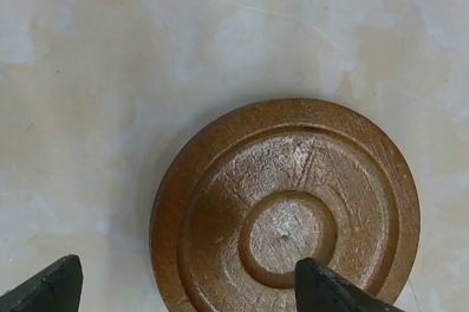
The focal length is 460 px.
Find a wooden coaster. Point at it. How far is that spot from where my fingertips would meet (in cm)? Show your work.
Where the fingertips would meet: at (188, 270), depth ~ 14.9 cm
Wooden coaster: at (286, 181), depth ~ 17.9 cm
Ahead = object depth - fingertip depth = 17.9 - 14.9 = 3.0 cm
Right of the fingertips ~ 3.8 cm
Down from the fingertips ~ -3.1 cm
Distance = sqrt(ahead**2 + right**2 + down**2) = sqrt(3.0**2 + 3.8**2 + (-3.1)**2) = 5.7 cm
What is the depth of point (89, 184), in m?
0.174
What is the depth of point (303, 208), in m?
0.183
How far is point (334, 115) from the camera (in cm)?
17.4
